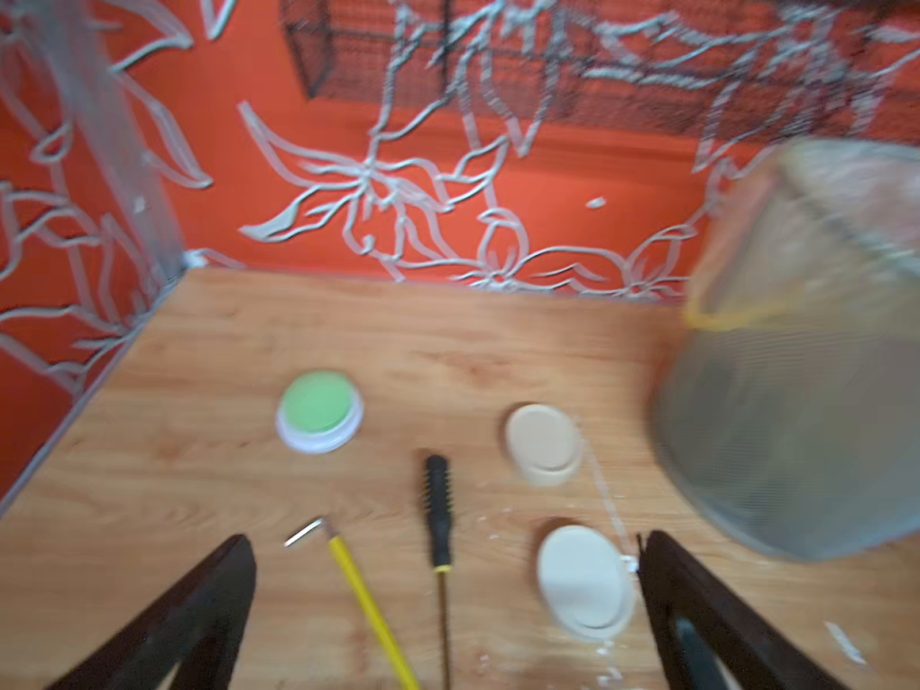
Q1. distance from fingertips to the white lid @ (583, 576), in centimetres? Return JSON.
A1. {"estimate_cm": 29.7}

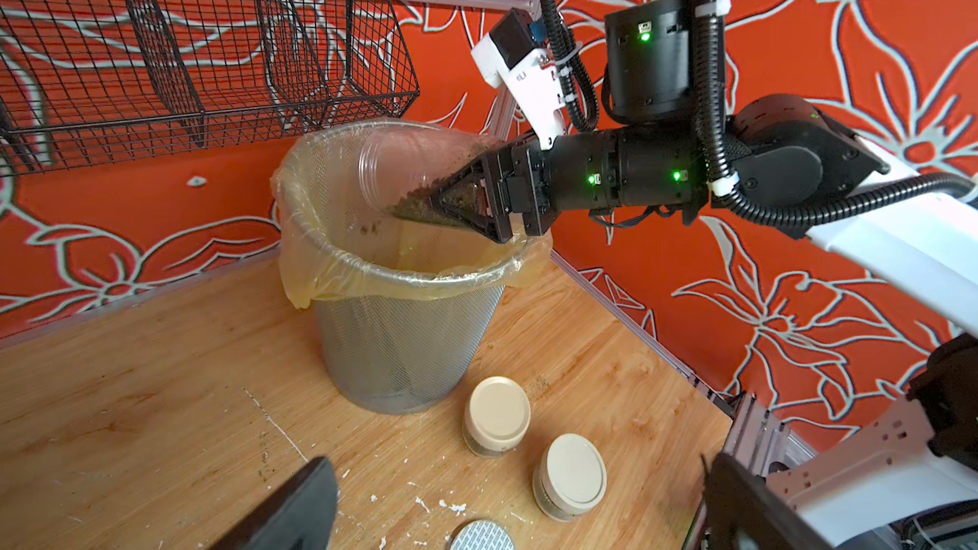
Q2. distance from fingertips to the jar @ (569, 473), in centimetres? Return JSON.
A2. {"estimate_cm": 40.5}

